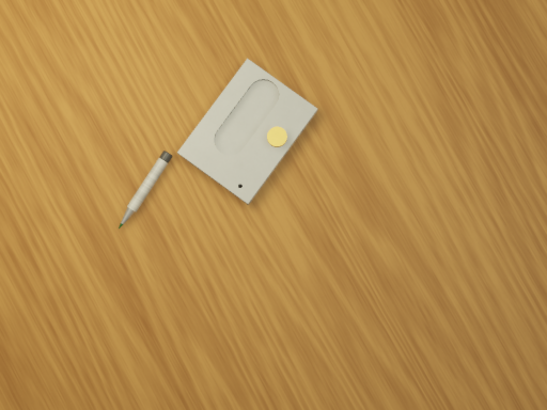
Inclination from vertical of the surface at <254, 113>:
90 deg
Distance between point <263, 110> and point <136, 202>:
173mm
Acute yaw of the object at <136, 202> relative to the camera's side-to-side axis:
57 deg
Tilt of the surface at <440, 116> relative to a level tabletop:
0 deg
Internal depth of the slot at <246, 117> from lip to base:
5mm
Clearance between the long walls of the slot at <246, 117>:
35mm
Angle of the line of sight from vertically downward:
5 deg
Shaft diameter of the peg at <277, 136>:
22mm
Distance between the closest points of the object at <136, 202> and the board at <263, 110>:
7mm
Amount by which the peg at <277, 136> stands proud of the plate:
6mm
